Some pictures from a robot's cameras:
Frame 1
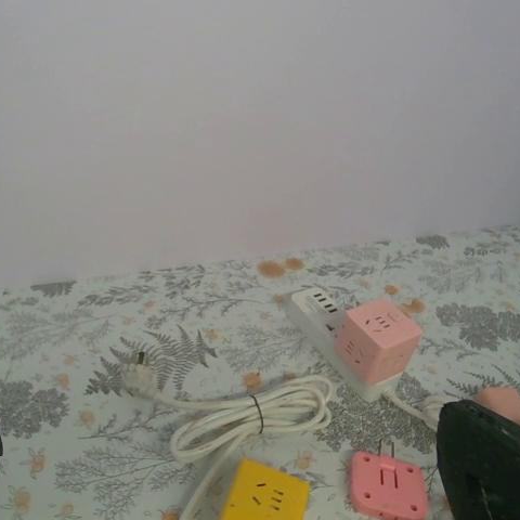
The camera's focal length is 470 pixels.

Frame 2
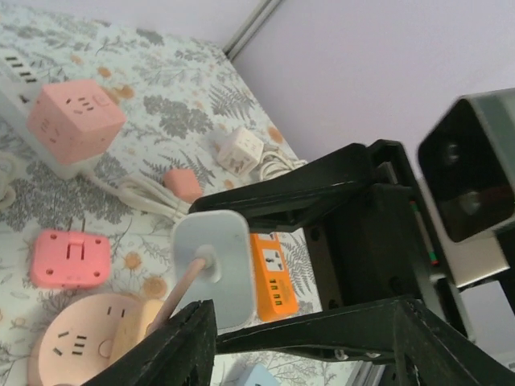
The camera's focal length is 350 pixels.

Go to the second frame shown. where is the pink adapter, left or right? Left.
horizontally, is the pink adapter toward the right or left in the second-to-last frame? Right.
